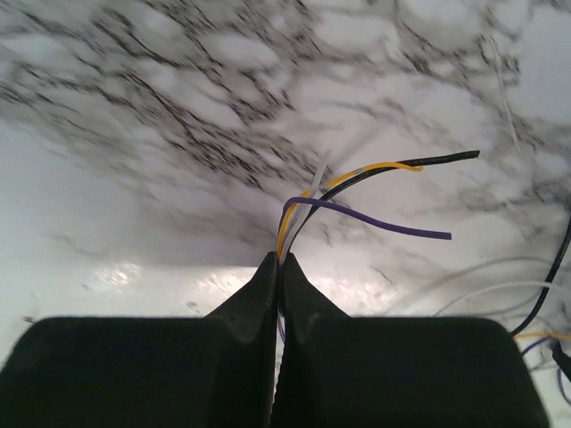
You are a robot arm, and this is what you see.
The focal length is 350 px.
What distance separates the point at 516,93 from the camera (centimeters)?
Maybe 15 cm.
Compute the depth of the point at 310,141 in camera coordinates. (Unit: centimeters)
Close to 14 cm.
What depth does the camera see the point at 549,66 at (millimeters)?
Looks like 146 mm.
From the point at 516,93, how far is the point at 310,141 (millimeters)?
Around 92 mm, point to point.
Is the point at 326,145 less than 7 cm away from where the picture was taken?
No.
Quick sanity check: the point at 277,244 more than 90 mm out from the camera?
Yes.
